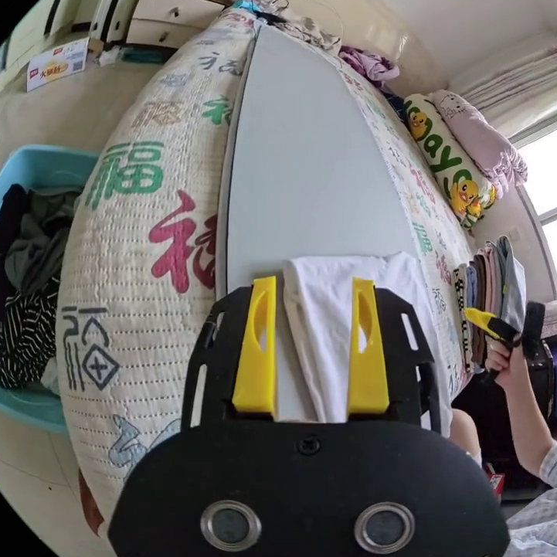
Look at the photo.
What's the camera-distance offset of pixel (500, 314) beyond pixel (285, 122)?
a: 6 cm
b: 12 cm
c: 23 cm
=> b
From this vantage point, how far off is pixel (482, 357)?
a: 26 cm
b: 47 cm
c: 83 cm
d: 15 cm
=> b
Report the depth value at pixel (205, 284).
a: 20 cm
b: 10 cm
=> a
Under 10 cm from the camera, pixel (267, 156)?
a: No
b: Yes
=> a
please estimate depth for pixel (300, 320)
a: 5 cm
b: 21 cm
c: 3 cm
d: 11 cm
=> b
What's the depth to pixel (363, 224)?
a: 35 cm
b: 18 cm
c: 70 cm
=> a
